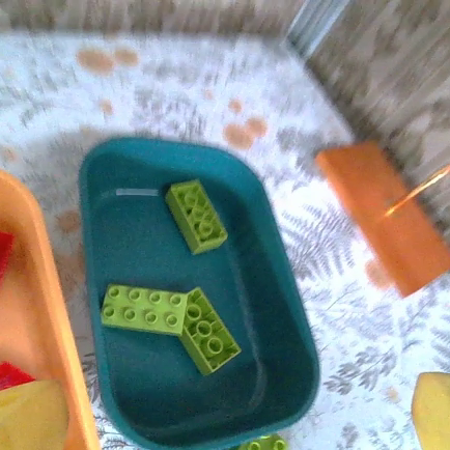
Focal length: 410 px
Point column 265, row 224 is 6 cm above the tabletop.
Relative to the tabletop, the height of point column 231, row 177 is 5 cm.
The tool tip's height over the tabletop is 23 cm.
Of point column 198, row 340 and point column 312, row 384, point column 312, row 384 is higher.
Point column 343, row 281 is 0 cm above the tabletop.
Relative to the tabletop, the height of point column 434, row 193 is 2 cm.
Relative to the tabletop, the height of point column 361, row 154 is 2 cm.
